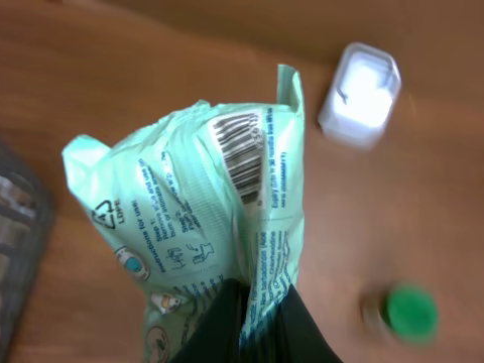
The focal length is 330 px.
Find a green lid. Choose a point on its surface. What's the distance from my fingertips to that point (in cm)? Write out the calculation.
Where the fingertips would meet: at (254, 298), depth ~ 9.5 cm
Green lid: at (409, 309), depth ~ 40.5 cm
Forward = object depth - fingertip depth = 40.5 - 9.5 = 31.0 cm
Right of the fingertips ~ 19.0 cm
Down from the fingertips ~ 12.4 cm
Straight-line distance = sqrt(forward**2 + right**2 + down**2) = sqrt(31.0**2 + 19.0**2 + 12.4**2) = 38.4 cm
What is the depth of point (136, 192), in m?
0.091
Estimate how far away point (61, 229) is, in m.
0.468
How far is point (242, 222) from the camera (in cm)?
8.9
